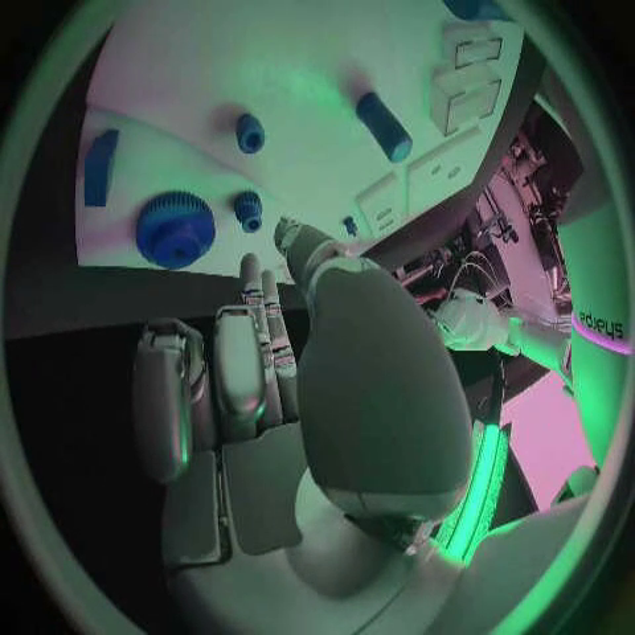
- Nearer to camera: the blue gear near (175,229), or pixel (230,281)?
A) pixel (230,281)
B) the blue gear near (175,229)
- B
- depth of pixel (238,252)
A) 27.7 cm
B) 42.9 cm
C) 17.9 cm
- C
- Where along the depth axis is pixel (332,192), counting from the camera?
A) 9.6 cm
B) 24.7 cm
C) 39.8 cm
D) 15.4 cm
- D
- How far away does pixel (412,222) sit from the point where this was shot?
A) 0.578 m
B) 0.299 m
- B
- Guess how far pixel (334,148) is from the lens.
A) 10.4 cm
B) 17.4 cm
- A
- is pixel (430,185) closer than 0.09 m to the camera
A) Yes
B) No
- B
